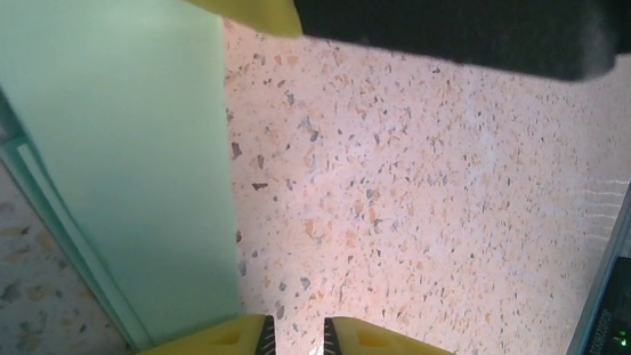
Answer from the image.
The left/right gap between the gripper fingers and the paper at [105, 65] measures 1.3 inches to the left.
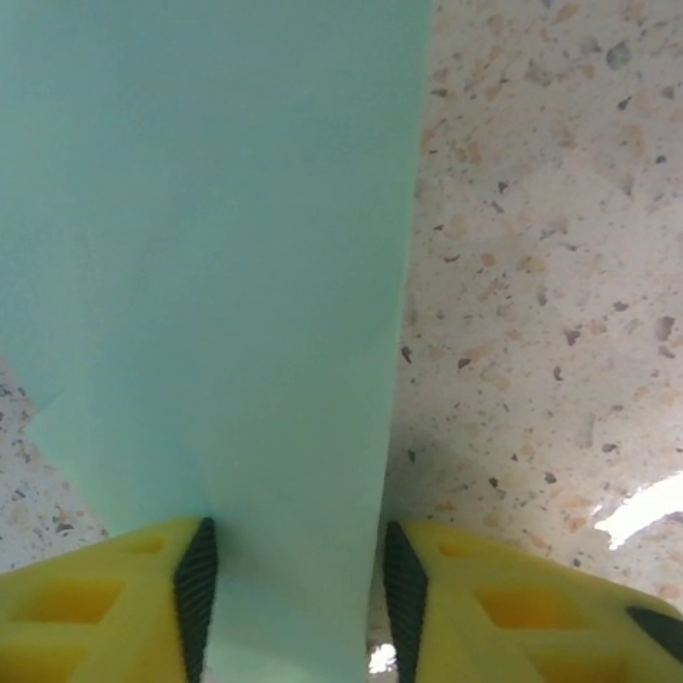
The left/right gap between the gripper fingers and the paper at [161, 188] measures 1.0 inches to the left.
